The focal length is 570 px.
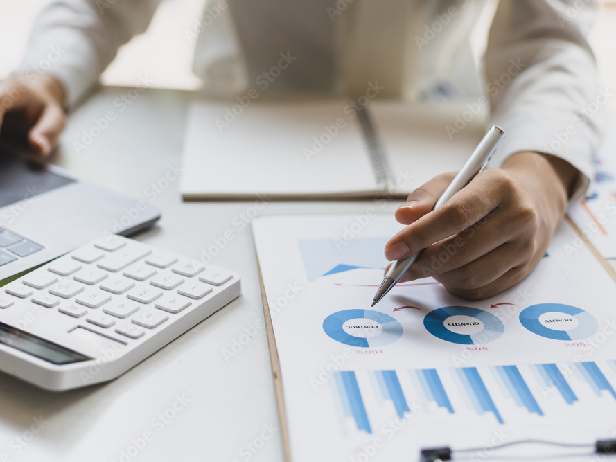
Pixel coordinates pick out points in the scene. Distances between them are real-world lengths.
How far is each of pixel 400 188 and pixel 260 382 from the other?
335 mm

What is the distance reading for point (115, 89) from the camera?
952mm

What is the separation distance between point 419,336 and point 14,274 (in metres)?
0.32

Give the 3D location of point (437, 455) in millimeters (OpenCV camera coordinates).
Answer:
(73, 126, 322)

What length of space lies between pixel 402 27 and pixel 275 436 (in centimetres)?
75

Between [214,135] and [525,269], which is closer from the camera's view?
[525,269]

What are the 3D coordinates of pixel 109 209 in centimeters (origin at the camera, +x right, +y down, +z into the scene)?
(-20, -2, 57)

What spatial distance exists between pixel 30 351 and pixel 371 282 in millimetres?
266

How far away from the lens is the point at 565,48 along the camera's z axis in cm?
79

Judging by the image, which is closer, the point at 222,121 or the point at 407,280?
the point at 407,280

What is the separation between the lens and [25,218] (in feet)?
1.78

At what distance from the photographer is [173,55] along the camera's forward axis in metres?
2.69

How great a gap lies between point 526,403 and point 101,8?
0.87m

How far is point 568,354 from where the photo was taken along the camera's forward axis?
0.41 m

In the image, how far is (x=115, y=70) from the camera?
2425 mm

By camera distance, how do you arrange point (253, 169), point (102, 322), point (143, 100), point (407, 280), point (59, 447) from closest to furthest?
point (59, 447) < point (102, 322) < point (407, 280) < point (253, 169) < point (143, 100)

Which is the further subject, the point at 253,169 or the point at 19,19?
the point at 19,19

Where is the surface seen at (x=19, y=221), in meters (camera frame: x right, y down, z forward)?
(-0.27, -0.01, 0.53)

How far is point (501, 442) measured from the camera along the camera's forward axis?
1.09 ft

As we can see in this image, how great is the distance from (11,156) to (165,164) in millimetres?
188

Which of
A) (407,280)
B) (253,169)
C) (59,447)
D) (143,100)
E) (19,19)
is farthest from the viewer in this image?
(19,19)

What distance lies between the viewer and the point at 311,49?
101 centimetres

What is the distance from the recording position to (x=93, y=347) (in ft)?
1.23
